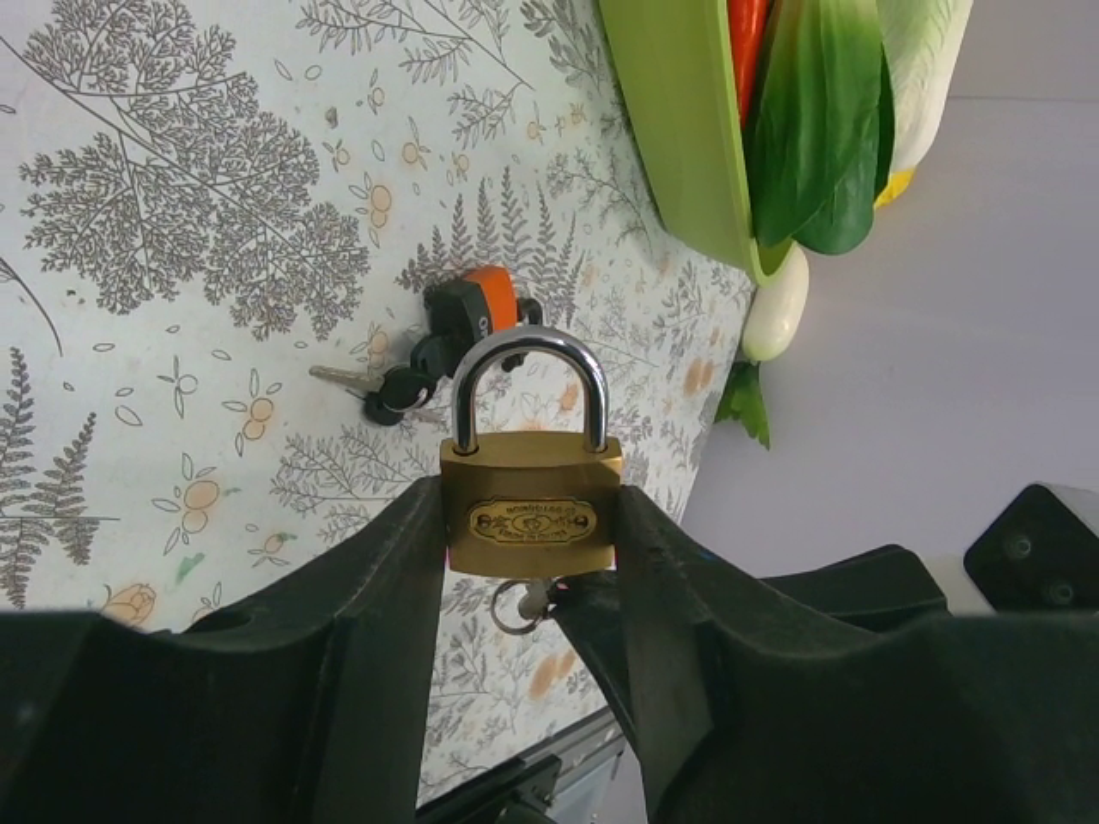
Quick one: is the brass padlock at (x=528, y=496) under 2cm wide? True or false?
false
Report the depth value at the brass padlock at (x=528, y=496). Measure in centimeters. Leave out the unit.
13.7
